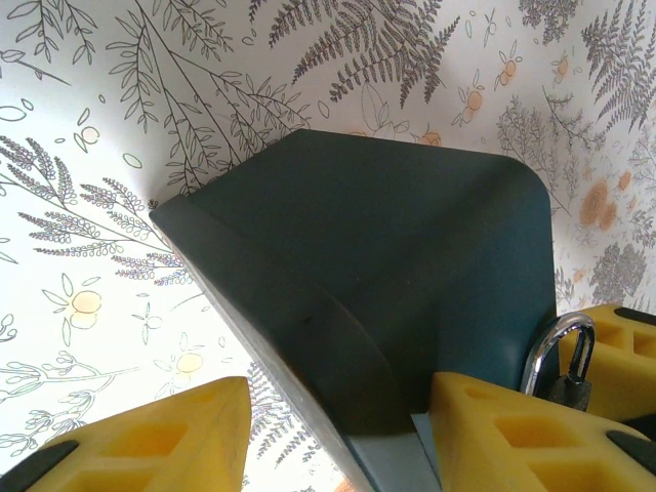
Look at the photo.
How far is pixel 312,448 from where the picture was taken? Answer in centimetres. Roughly 26.9 cm.
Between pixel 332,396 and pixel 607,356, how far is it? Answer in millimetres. approx 122 mm
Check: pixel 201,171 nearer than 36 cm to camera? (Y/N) Y
